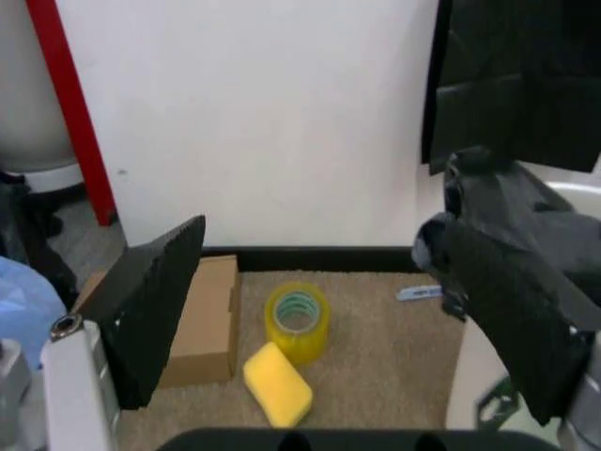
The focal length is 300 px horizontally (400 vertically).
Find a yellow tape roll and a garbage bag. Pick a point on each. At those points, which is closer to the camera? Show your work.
Yellow tape roll: pixel (301, 342), depth ≈ 53.0 cm
Garbage bag: pixel (522, 281), depth ≈ 8.6 cm
Compare the depths: 8.6 < 53.0
Closer to the camera: garbage bag
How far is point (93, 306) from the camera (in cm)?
7.6
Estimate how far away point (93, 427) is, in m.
0.055
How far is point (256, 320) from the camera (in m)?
0.612
